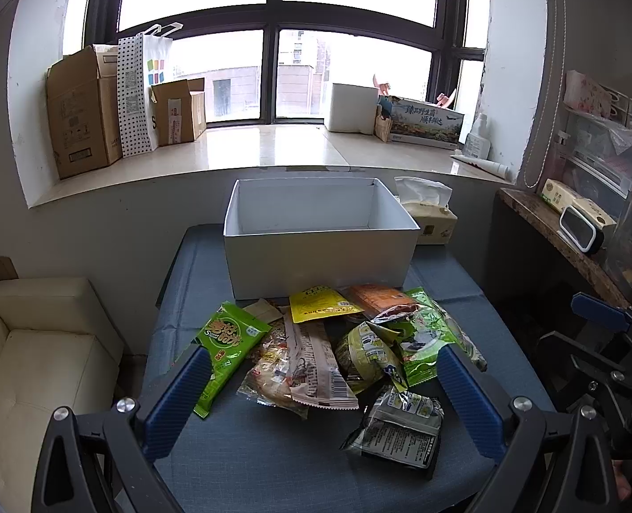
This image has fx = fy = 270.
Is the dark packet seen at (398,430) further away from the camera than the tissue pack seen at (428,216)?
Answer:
no
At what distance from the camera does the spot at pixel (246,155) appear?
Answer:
61.7 cm
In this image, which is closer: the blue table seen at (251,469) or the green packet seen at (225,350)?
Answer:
the blue table
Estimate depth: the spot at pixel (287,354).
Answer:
30.4 cm
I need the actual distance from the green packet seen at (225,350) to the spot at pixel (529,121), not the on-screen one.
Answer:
94.3 cm
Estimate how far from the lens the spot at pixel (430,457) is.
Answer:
21.1 cm
